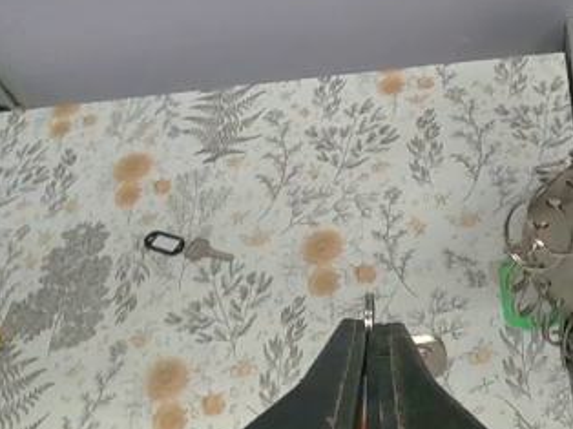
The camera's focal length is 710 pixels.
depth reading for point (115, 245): 75 cm
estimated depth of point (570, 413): 50 cm
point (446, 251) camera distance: 63 cm
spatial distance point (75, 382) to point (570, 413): 43 cm
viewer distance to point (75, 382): 66 cm
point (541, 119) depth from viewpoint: 69 cm
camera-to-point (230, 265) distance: 69 cm
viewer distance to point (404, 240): 65 cm
